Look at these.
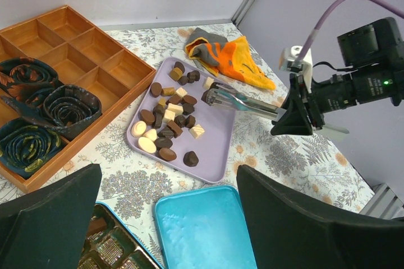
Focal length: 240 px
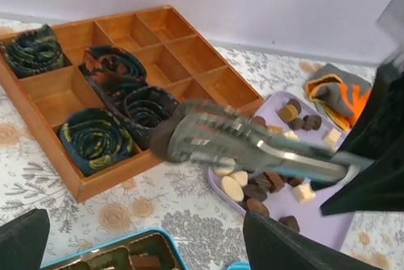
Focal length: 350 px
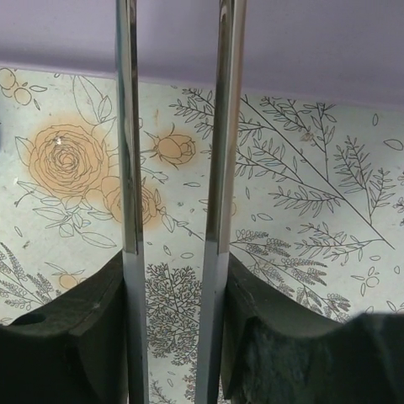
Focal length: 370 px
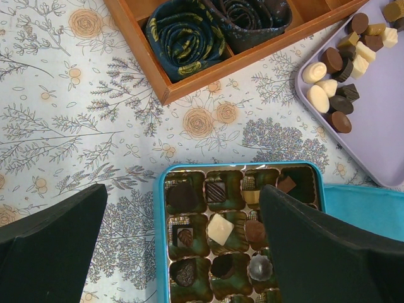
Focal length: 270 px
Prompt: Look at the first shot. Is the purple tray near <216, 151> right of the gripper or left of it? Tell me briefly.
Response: Right, no doubt.

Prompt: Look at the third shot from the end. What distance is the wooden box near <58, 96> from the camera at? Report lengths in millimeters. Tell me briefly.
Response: The depth is 503 mm.

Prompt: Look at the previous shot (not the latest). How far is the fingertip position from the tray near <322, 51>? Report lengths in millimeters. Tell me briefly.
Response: The gap is 112 mm.

